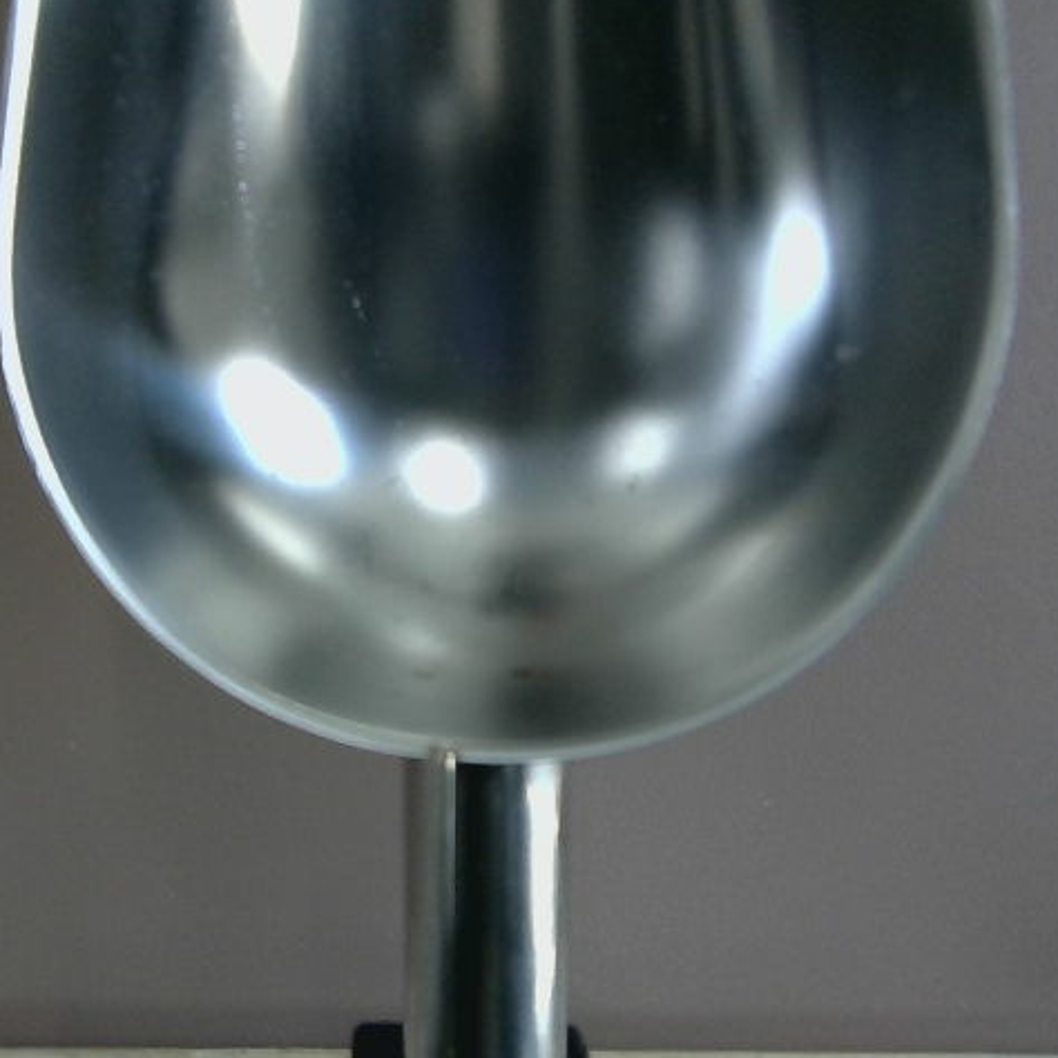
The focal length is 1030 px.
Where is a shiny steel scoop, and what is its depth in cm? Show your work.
Pixel: (501, 360)
Edges: (10, 378), (996, 378)
Span in the image = 996 - 10 = 986 px
True span ≈ 12.4 cm
Depth = focal length * true span / span in the image = 1030 * 12.4 / 986 = 13.0 cm
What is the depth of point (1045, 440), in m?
0.21
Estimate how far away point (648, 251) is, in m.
0.13
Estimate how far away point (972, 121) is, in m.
0.13
